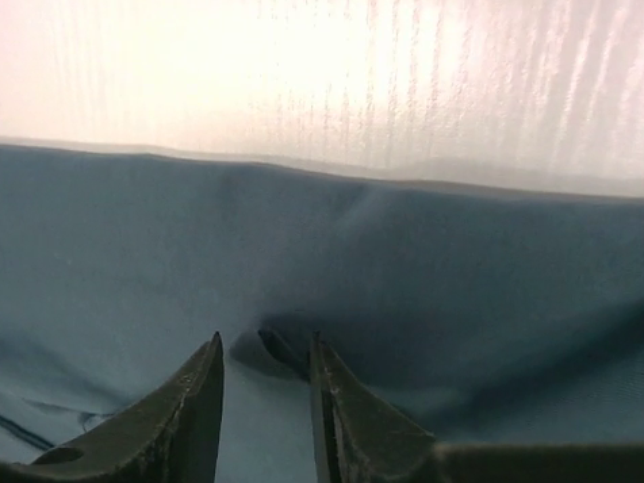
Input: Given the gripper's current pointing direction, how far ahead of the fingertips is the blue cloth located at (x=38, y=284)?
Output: 2.3 inches
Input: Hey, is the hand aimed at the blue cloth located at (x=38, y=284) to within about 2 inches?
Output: nope
